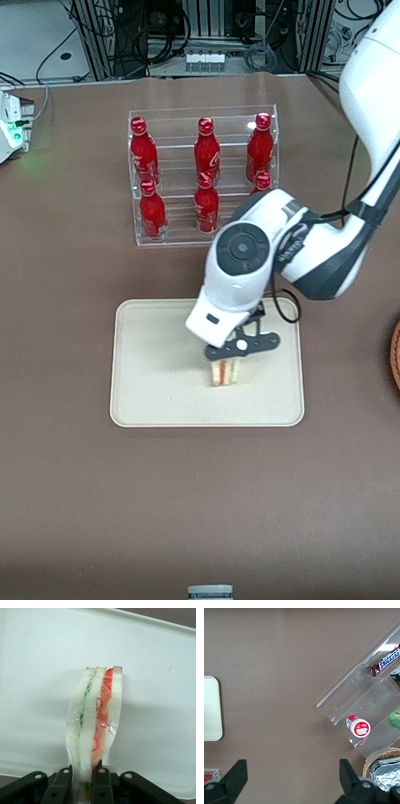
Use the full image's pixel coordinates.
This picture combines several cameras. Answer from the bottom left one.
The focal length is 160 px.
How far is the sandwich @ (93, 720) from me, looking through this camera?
approx. 5.3 inches

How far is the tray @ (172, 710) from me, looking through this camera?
approx. 9.7 inches

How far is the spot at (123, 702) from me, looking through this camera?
approx. 9.5 inches

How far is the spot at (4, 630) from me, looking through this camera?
approx. 8.4 inches

